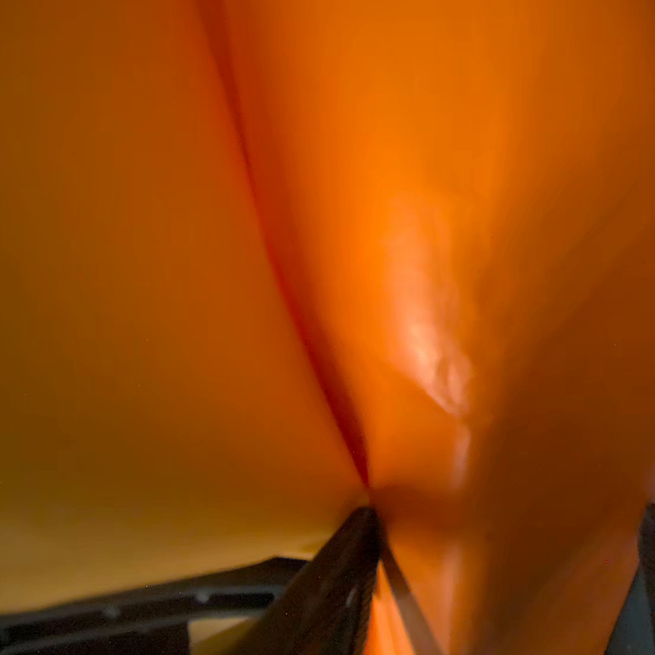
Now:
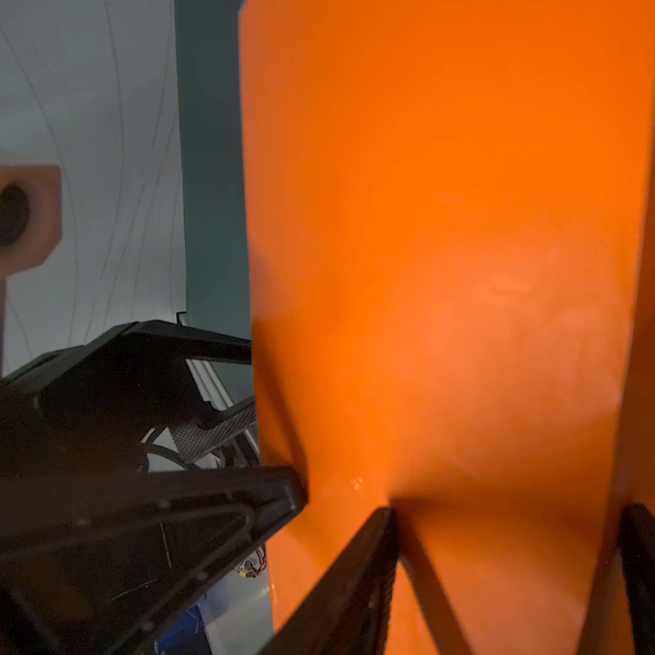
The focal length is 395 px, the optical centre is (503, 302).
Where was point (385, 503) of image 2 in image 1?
moved
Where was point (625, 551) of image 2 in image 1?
on the gripper
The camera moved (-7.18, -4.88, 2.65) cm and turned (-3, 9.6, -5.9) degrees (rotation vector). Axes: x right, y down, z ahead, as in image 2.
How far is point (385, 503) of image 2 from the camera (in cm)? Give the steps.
Same point in image 1: it moved, so can't triangulate
Depth by eye ≈ 9.2 cm
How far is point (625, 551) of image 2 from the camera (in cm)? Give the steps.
Same point in image 1: it moves with the camera, so can't triangulate
Depth by eye ≈ 7.7 cm
